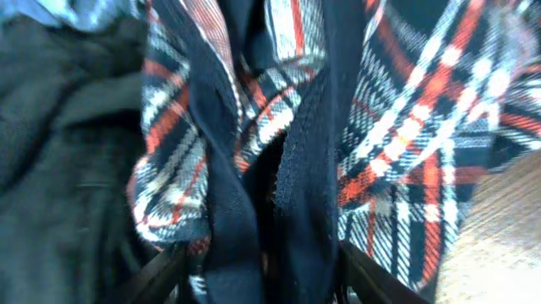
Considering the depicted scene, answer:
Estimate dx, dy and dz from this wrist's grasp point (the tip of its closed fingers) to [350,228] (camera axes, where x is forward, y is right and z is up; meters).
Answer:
(0.001, 0.029, 0.008)

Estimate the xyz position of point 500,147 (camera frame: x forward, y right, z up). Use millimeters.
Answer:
(118, 101, 2)

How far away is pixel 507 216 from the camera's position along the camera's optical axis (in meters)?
0.167

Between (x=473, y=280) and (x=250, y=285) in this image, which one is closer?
(x=250, y=285)

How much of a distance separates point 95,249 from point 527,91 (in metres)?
0.189

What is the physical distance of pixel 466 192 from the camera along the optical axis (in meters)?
0.088

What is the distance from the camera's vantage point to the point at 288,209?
0.088 meters

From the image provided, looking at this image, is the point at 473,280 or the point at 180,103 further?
the point at 473,280

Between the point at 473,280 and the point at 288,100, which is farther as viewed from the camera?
the point at 473,280

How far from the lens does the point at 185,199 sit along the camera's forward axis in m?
0.087

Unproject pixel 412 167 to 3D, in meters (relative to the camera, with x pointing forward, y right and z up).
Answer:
(0.079, 0.042, -0.005)

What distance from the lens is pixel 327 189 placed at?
81 millimetres

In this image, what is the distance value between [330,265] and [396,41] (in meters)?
0.068

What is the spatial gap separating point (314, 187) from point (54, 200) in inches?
3.81

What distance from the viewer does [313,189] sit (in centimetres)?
8.4

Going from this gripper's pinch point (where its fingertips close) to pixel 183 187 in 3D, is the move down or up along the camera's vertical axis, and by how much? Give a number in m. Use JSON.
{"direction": "up", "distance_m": 0.023}

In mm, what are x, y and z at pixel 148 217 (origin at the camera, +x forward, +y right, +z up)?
(85, -37, -21)

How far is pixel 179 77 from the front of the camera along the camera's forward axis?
9.4 centimetres

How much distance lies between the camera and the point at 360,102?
8.1 centimetres

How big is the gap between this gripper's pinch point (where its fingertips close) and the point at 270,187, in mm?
22

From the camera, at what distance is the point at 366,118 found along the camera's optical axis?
0.080m

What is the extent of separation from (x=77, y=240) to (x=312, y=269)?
0.085m

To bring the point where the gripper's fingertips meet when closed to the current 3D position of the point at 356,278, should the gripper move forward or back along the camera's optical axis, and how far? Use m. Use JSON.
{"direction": "back", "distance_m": 0.022}

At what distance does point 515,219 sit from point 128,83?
0.751 feet

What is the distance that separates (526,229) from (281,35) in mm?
190
